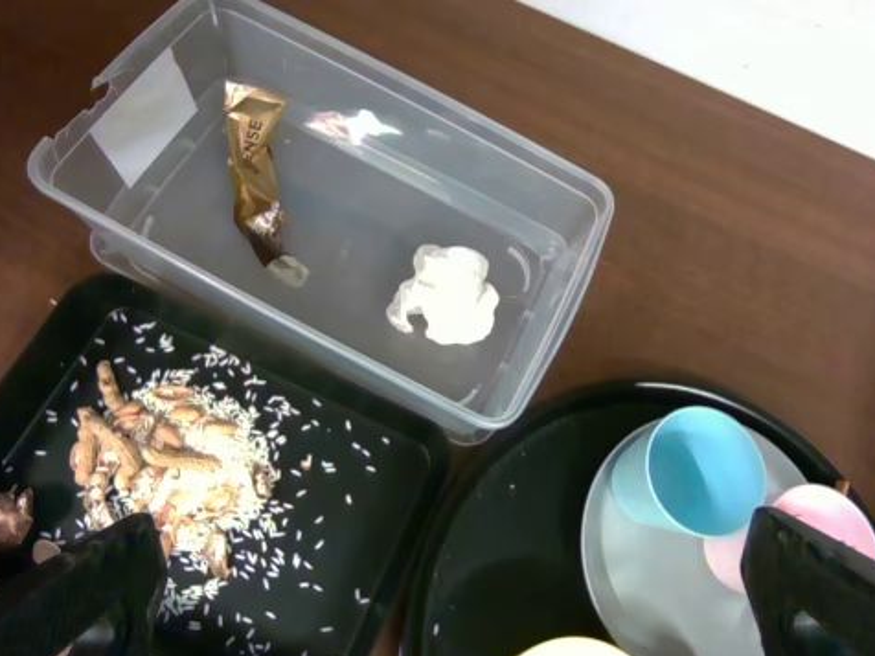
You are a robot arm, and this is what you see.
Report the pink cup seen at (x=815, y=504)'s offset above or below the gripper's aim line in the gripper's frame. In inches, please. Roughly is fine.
The up/down offset of the pink cup seen at (x=815, y=504) from the tool axis, in the tool frame, is 7 in down.
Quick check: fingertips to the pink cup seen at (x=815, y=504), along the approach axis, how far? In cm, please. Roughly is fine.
Around 21 cm forward.
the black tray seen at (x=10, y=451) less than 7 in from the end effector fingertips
no
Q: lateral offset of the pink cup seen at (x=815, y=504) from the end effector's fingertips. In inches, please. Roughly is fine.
Probably 9 in right.
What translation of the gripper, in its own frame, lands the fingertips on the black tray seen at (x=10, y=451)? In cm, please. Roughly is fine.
Go 29 cm left, 16 cm down and 23 cm forward.
